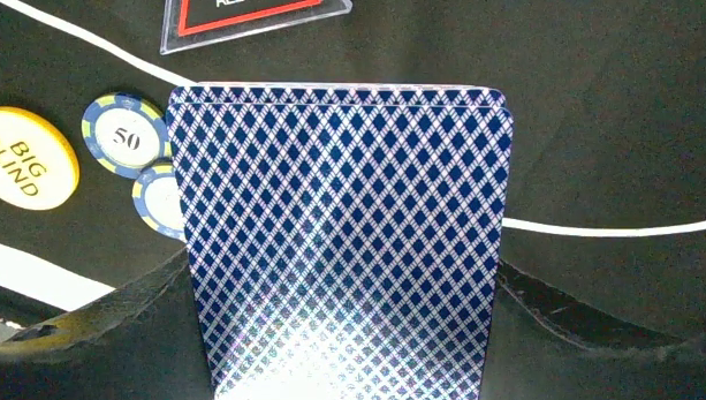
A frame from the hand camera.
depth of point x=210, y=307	0.110 meters.
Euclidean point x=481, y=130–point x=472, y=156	0.005 meters.
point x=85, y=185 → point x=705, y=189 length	0.268 meters.
